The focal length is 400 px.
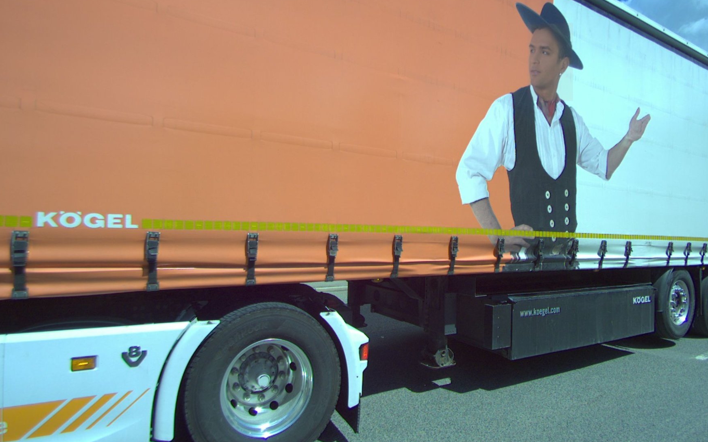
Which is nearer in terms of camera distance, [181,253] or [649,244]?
[181,253]

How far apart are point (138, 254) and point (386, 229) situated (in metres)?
1.60

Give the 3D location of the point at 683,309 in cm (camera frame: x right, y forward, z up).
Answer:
(463, 564, -120)

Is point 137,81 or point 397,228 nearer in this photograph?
point 137,81

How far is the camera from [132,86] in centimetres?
208

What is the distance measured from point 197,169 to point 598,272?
525cm

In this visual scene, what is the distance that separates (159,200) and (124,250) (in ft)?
0.99

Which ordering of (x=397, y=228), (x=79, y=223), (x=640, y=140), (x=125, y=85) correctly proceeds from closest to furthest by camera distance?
(x=125, y=85) → (x=79, y=223) → (x=397, y=228) → (x=640, y=140)

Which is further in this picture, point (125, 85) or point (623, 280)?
point (623, 280)

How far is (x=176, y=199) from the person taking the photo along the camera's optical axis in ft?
7.21

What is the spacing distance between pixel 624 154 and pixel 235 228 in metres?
4.60

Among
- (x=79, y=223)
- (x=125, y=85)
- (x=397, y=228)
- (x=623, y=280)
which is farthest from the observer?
(x=623, y=280)

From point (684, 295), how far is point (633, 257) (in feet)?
6.04

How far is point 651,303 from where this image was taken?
5.04 metres

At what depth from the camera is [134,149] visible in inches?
82.2

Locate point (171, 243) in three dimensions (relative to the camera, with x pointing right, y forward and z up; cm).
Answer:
(-100, 218, -12)

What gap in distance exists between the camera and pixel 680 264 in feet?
18.3

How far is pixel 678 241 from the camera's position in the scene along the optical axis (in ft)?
17.6

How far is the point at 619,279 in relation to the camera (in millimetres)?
5779

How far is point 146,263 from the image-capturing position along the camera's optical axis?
83.6 inches

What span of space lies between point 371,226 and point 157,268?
141cm

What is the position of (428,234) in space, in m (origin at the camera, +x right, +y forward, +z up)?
(0.59, 3.21, -0.10)

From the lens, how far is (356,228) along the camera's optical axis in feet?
10.4
